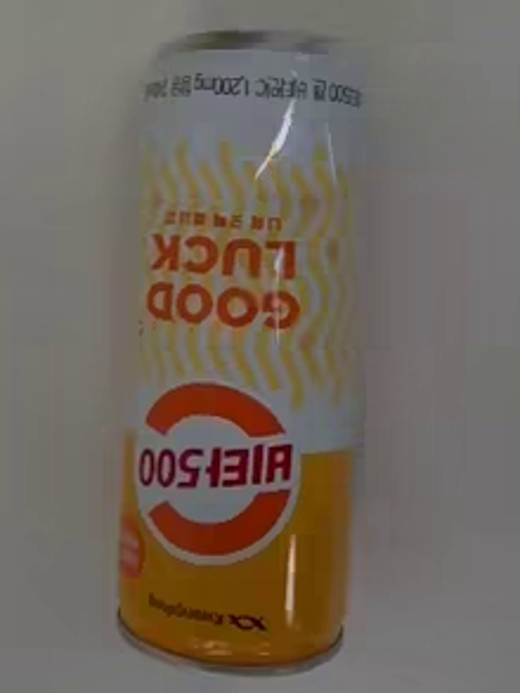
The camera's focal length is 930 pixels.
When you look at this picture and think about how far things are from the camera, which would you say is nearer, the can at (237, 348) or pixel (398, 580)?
can at (237, 348)
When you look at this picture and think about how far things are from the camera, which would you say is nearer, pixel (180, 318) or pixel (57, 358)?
pixel (180, 318)
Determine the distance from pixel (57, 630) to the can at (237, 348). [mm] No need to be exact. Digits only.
107
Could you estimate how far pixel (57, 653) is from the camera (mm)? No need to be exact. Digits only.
256
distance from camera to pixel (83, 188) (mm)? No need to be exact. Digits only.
242
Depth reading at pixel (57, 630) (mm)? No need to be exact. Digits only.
256
